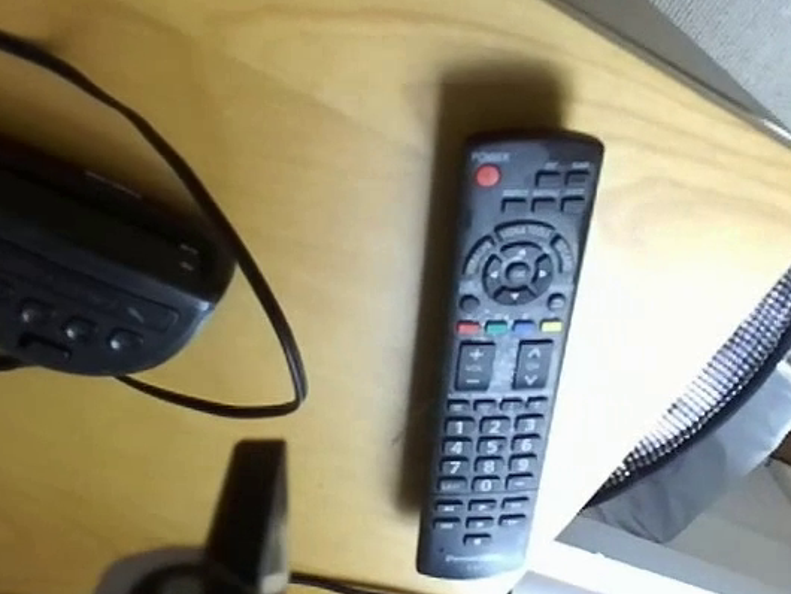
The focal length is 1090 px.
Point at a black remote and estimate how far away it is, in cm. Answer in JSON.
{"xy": [509, 418], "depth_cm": 43.2}
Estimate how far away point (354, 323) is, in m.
0.427
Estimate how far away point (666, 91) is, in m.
0.390
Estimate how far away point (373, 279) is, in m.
0.418
